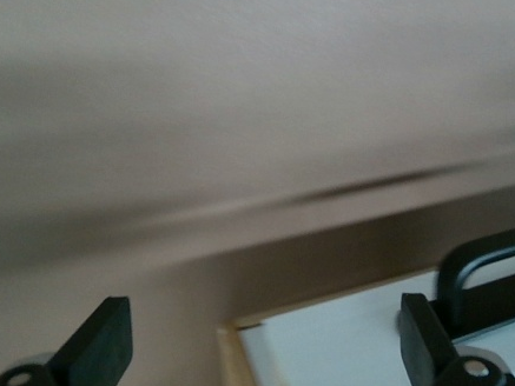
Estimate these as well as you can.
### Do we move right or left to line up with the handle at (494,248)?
From what I can see, right.

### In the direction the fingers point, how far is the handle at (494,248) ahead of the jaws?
0.104 m from the fingertips.

